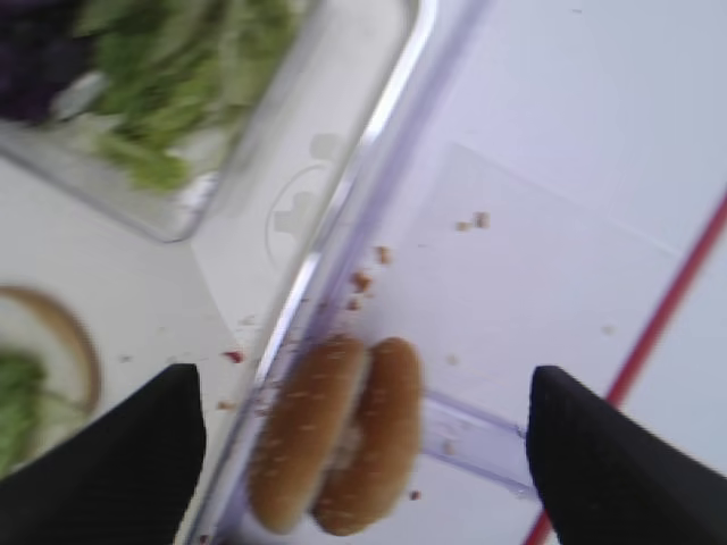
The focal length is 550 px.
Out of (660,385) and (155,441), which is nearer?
(155,441)

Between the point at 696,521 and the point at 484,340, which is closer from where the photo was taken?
the point at 696,521

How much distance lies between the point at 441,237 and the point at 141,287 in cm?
15.8

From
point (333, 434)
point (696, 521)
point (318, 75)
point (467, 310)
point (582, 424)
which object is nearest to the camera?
point (696, 521)

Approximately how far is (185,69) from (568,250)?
0.679 ft

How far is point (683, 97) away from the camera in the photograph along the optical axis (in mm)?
276

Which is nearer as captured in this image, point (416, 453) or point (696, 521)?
point (696, 521)

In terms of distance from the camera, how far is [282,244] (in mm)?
287

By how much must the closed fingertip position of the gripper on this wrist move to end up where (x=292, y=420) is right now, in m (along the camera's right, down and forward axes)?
(-0.028, 0.031, 0.095)

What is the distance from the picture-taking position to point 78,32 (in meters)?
0.25

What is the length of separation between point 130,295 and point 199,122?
0.326 feet

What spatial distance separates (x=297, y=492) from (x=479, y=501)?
148mm

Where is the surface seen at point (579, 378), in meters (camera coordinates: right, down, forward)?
(0.116, 0.067, 0.302)

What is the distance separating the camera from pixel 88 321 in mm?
293

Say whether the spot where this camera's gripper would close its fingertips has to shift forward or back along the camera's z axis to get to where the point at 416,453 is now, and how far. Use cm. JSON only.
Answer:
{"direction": "forward", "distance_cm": 10.2}

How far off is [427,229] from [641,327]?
12.6 centimetres

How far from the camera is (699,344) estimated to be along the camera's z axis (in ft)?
0.98

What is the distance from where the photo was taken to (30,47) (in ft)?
0.84

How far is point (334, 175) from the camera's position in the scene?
282 millimetres

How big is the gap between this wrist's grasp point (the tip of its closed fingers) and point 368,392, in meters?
0.11

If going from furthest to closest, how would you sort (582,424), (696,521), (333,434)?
(333,434) → (582,424) → (696,521)

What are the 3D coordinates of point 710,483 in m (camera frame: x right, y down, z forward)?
(0.046, 0.031, 0.075)

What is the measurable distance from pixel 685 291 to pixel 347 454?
0.650 ft

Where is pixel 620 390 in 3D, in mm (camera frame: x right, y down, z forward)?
(138, 73, 304)

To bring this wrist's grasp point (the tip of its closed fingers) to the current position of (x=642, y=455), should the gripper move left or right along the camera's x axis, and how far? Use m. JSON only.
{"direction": "right", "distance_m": 0.040}

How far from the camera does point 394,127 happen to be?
27.8 cm

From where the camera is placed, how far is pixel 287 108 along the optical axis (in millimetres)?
276
